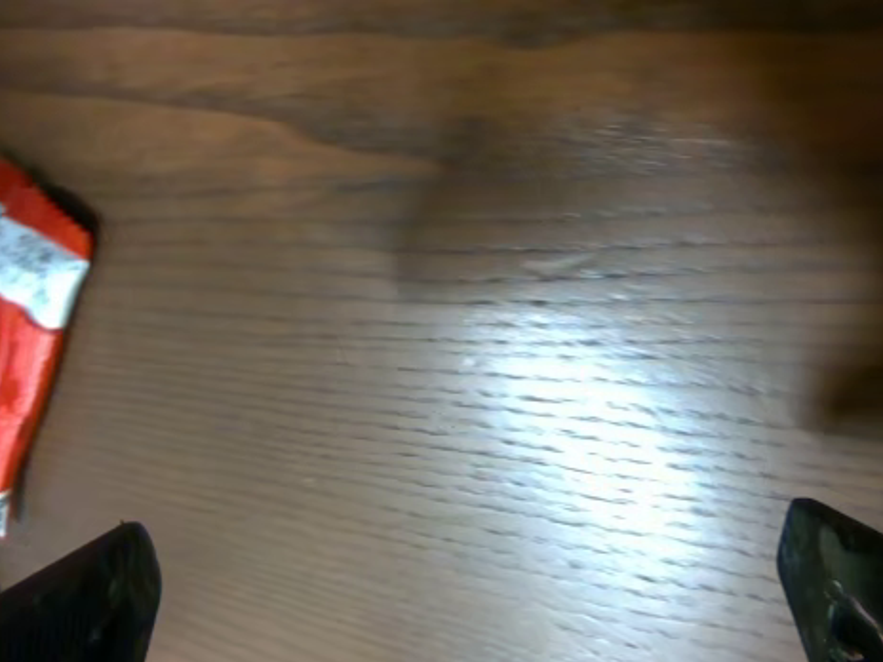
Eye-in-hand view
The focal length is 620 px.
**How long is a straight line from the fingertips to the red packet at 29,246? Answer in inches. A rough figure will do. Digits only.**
6

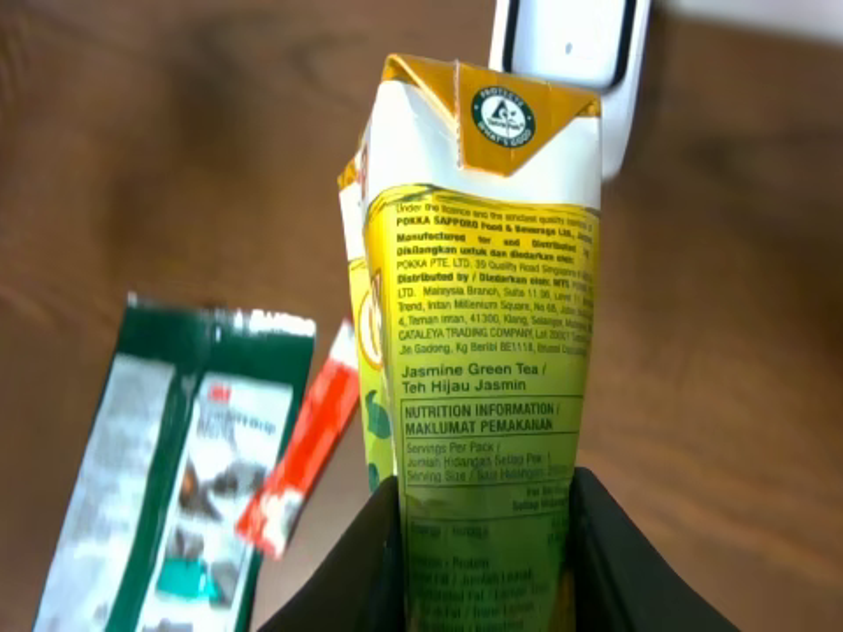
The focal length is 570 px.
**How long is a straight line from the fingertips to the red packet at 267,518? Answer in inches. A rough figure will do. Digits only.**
12

